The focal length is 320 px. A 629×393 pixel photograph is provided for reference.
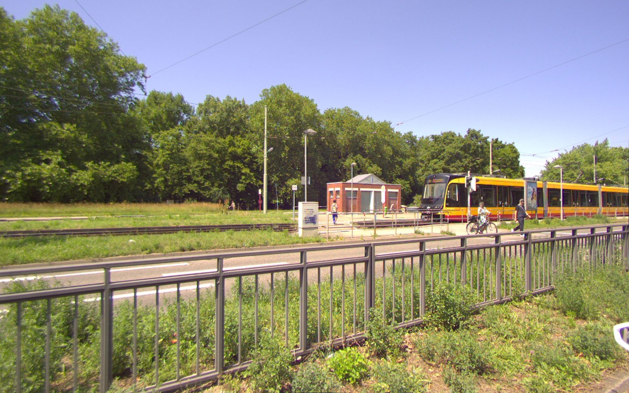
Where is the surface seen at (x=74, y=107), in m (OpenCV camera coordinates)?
(-27.54, -9.99, 36.68)

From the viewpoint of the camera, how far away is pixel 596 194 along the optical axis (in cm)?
3359

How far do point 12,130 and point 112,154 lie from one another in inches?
356

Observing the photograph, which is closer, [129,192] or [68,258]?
[68,258]

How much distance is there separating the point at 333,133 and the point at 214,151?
27.2 metres

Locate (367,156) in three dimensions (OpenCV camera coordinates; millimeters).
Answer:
(11392, -9285, 73372)

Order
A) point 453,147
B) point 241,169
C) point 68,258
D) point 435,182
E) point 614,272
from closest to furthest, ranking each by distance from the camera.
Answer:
point 614,272 → point 68,258 → point 435,182 → point 241,169 → point 453,147

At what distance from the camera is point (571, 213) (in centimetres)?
2506

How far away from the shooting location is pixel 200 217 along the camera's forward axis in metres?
20.7

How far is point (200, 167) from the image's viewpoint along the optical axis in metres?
50.5

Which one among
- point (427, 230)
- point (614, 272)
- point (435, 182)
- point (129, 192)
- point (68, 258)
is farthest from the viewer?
point (129, 192)

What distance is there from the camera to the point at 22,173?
30.0 m

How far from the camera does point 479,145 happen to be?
62154 mm

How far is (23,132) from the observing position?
3593 centimetres

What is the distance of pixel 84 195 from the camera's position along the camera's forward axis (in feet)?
120

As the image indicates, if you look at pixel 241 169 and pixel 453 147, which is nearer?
pixel 241 169

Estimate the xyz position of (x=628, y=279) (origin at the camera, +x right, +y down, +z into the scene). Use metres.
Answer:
(4.40, 1.10, 4.55)

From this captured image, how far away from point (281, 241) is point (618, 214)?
35.2 m

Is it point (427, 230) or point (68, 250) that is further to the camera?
point (427, 230)

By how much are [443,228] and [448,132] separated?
56963 mm

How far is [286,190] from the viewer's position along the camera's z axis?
188 feet

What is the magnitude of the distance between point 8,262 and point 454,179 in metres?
22.1

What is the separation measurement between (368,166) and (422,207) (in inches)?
1978
